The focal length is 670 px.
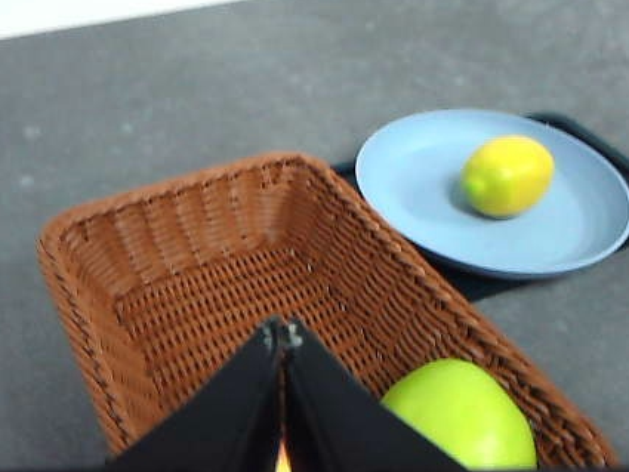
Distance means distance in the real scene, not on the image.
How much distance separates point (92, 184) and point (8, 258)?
9.4 cm

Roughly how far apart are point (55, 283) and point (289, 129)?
0.964ft

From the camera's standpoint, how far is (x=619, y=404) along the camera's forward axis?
1.333 ft

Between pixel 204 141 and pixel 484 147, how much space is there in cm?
23.5

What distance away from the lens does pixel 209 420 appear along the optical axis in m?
0.090

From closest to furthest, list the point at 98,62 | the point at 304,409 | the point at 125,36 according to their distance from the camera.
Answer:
the point at 304,409 < the point at 98,62 < the point at 125,36

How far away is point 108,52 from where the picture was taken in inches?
26.96

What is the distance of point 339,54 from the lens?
0.713m

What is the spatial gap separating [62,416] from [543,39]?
650 mm

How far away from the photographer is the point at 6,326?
1.357 ft

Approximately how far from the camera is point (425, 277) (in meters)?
0.383

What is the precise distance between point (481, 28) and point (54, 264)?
1.940ft

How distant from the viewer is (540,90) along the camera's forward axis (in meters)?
0.681

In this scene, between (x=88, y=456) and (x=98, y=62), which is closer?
(x=88, y=456)

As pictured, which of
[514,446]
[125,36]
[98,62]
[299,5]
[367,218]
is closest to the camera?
[514,446]

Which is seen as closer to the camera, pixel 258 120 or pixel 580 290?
pixel 580 290

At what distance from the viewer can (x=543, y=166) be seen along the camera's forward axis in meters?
0.493

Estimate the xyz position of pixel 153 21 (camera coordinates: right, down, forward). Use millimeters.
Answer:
(-183, -244, 746)

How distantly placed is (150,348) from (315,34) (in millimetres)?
467

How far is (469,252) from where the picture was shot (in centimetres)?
48.6

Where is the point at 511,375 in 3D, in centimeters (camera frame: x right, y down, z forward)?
(9.7, 6.8, 34.2)

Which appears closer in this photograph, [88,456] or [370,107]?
[88,456]

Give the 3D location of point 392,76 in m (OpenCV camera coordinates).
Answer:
(0.080, -0.163, 0.684)
